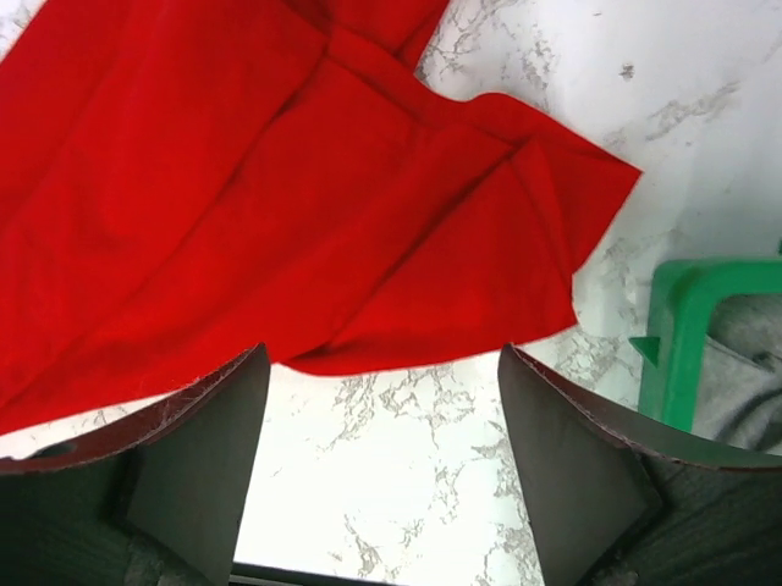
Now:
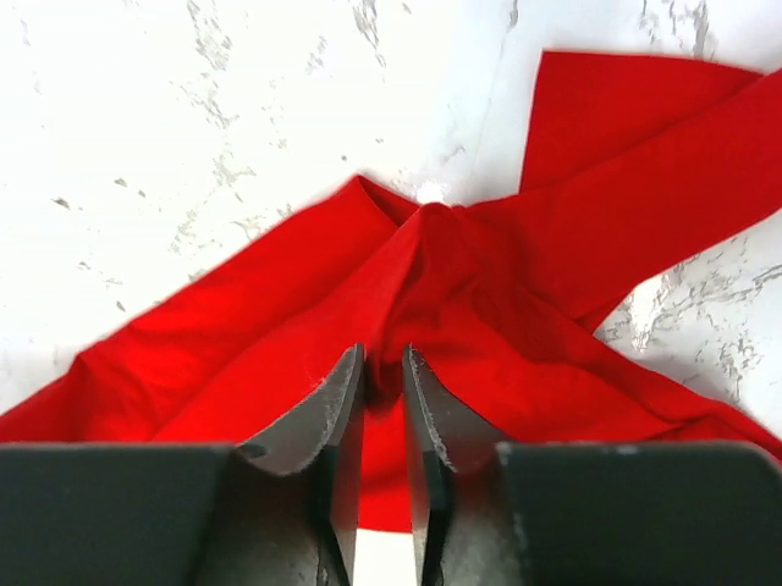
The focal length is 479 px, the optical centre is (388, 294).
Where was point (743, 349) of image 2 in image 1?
[541, 53]
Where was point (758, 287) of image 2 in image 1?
out of view
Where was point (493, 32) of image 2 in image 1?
out of view
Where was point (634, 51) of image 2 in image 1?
out of view
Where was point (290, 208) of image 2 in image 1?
[31, 14]
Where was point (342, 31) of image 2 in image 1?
out of view
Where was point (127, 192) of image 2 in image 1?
out of view
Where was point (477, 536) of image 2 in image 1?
on the gripper
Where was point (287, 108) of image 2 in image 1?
out of view
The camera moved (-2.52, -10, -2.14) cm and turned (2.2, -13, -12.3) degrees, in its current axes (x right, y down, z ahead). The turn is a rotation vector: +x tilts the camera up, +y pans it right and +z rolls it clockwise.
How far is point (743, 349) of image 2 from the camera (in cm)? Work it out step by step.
In image 1: (541, 53)
Lens distortion: small
Without the rotation = (541, 53) rotated by (-2.2, 13, 12.3) degrees = (721, 102)
Disparity in y = 102 - 349 = -247 px
Pixels from centre = 102 - 294 = -192 px
Depth = (focal length × move down - pixels from centre × move ahead) / disparity = (479 × (-10) - (-192) × (-2.14)) / (-247) = (-4790 - 410.88) / (-247) = -5200.88 / (-247) = 21.1 cm
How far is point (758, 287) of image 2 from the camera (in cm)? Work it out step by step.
In image 1: out of view, so can't triangulate
Depth by eye ≈ 20.1 cm
